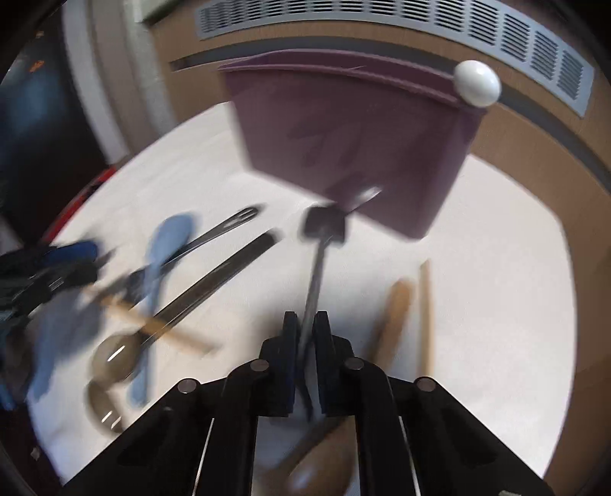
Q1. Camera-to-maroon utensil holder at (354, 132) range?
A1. 107 millimetres

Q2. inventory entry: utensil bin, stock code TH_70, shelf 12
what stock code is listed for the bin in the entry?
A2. TH_70

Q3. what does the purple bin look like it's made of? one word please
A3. plastic

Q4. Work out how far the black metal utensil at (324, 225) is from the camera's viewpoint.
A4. 157 millimetres

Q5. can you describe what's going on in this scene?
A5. a black gripper reaches over a white table with a rounded edge, where spoons and other utensils are spread out. a purple bin with a white ball at one corner stands towards the back. behind it there's a wood-coloured surface with a grey vent.

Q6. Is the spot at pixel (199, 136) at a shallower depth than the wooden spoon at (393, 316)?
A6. no

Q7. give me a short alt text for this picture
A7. robot gripper over scattered kitchen utensils

